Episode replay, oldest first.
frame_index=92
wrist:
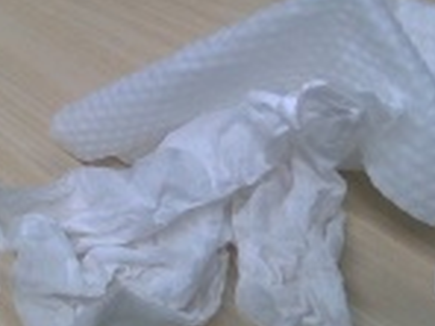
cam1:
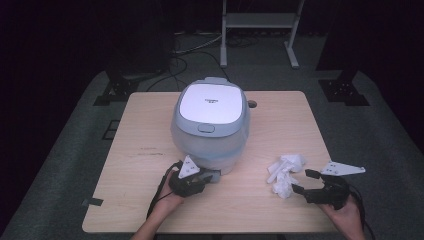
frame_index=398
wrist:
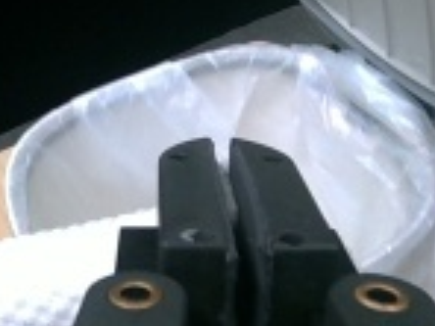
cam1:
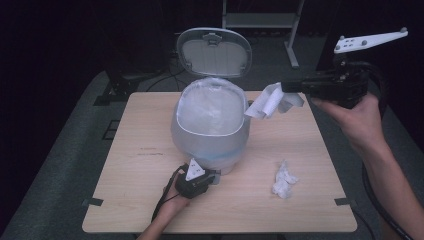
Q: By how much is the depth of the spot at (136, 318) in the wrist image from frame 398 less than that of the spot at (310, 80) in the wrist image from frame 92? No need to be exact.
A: 9cm
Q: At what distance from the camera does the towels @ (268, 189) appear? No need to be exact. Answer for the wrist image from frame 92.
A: 17cm
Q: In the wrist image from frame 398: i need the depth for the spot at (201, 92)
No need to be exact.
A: 40cm
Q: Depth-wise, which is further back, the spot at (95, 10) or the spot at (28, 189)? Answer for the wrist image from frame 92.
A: the spot at (95, 10)
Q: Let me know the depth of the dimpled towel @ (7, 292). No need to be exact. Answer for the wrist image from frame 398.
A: 11cm
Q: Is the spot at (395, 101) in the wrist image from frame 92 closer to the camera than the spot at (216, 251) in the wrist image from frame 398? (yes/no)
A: no
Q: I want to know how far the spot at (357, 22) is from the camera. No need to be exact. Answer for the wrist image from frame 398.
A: 36cm
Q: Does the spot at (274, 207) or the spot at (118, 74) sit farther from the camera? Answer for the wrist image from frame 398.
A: the spot at (118, 74)
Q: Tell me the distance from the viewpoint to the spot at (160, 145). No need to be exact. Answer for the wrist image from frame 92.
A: 18cm
